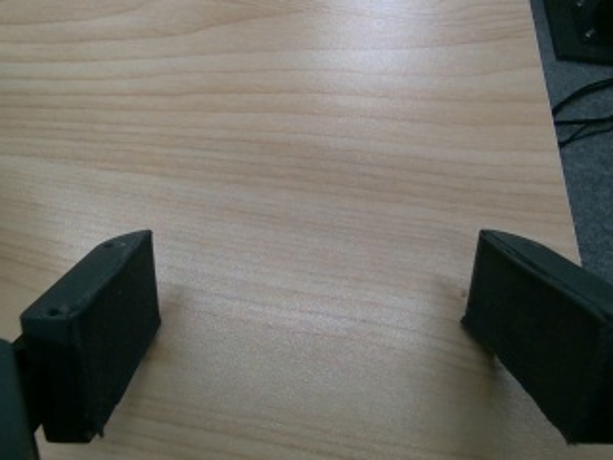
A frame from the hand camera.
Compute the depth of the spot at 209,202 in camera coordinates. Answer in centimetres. 11.8 cm
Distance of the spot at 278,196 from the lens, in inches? 4.7 in
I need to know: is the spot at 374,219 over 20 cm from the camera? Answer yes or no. No
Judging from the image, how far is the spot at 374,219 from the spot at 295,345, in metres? 0.042 m
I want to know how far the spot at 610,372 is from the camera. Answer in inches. 2.6 in
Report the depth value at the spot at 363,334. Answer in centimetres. 10.2 cm
